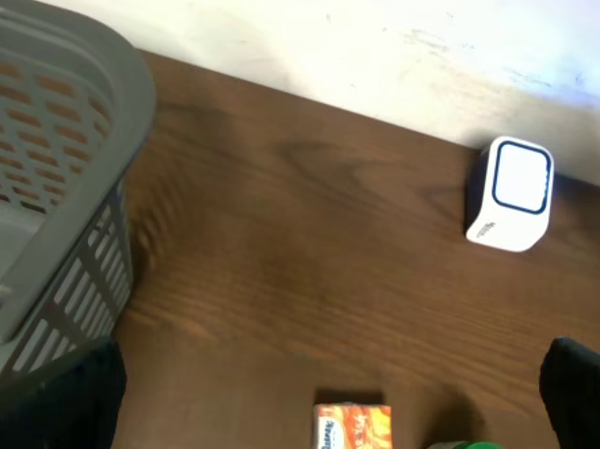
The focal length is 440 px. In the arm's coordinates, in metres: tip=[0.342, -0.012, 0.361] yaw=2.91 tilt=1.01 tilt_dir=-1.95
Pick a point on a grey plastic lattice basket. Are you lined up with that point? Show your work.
Grey plastic lattice basket: pixel (23, 92)
Going straight down, the gripper lands at: (234, 442)
Error right in the image ≈ -0.177 m
Error up in the image ≈ 0.198 m
Image right, in the arm's axes = (cos(yaw), sin(yaw)) = (cos(2.91), sin(2.91)) = (-0.973, 0.230)
Image up, in the arm's axes = (-sin(yaw), cos(yaw)) = (-0.230, -0.973)
Move = error right * image right + error up * image up = -0.177 * (-0.973, 0.230) + 0.198 * (-0.230, -0.973) = (0.127, -0.233) m
New position = tip + move = (0.342, -0.012) + (0.127, -0.233) = (0.469, -0.245) m
Length of the move = sqrt(0.127^2 + (-0.233)^2) = 0.265 m
Lined up (within 0.02 m)? 0.265 >= 0.02, so no
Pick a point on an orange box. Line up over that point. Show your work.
Orange box: pixel (351, 426)
Going straight down, the gripper lands at: (234, 442)
Error right in the image ≈ 0.103 m
Error up in the image ≈ 0.015 m
Image right, in the arm's axes = (cos(yaw), sin(yaw)) = (cos(2.91), sin(2.91)) = (-0.973, 0.230)
Image up, in the arm's axes = (-sin(yaw), cos(yaw)) = (-0.230, -0.973)
Move = error right * image right + error up * image up = 0.103 * (-0.973, 0.230) + 0.015 * (-0.230, -0.973) = (-0.104, 0.009) m
New position = tip + move = (0.342, -0.012) + (-0.104, 0.009) = (0.238, -0.003) m
Length of the move = sqrt((-0.104)^2 + 0.009^2) = 0.104 m
Lined up to begin with (within 0.02 m)? 0.104 >= 0.02, so no
